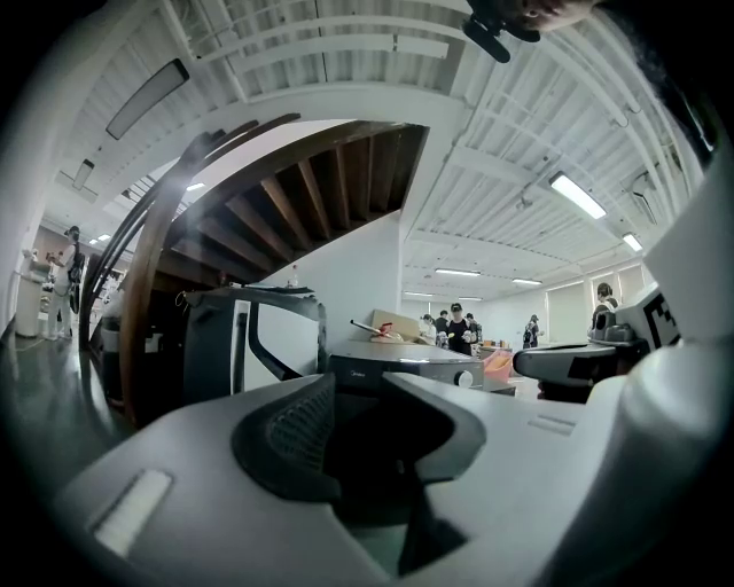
**Point to a staircase, then give the depth in centimeters. It may not be in the frame, in which case answer "none".**
(x=287, y=194), 127 cm

**How far into the scene is the surface at (x=211, y=272), counting from the camera, in centimeters?**
135 cm

**how far apart the surface at (x=421, y=218) and the surface at (x=442, y=286)
(in centimeters)**
320 cm

